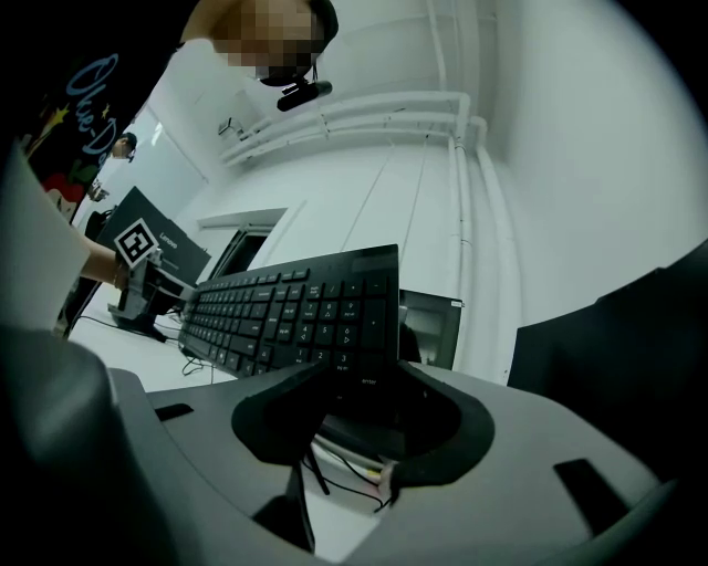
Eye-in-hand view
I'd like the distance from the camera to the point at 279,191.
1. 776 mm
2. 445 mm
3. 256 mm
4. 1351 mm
4.

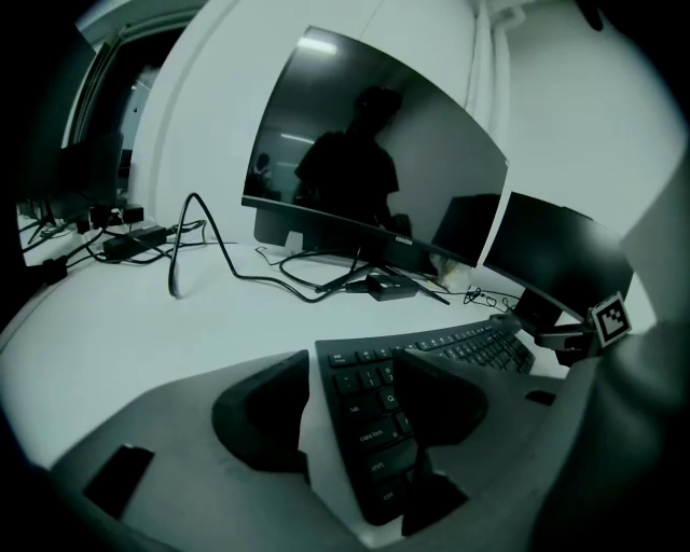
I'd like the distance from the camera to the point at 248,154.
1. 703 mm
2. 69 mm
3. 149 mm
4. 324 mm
4.

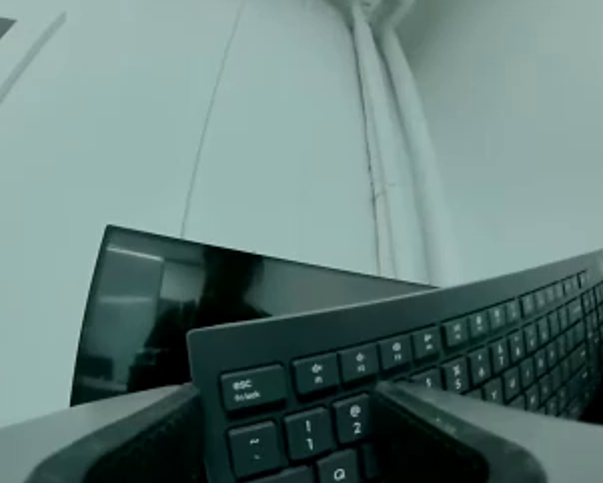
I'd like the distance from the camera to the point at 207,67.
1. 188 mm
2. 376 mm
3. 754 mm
3.

